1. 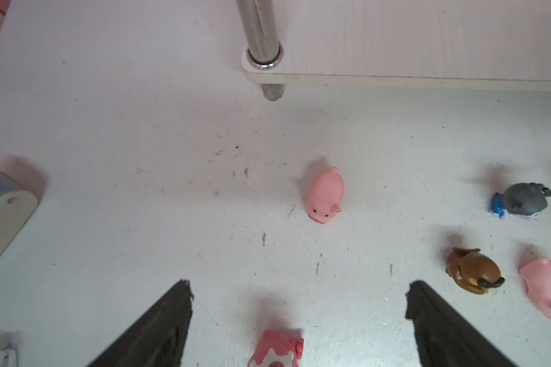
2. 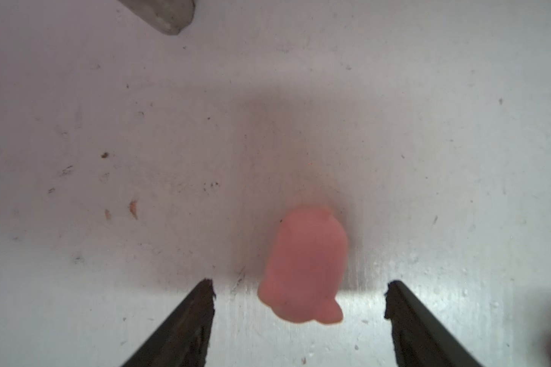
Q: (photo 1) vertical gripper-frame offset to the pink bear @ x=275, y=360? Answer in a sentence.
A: Jog 11.4 centimeters down.
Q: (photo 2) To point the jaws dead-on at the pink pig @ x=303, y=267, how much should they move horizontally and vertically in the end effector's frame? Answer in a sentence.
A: Correction is 0.2 centimeters to the right and 0.9 centimeters up.
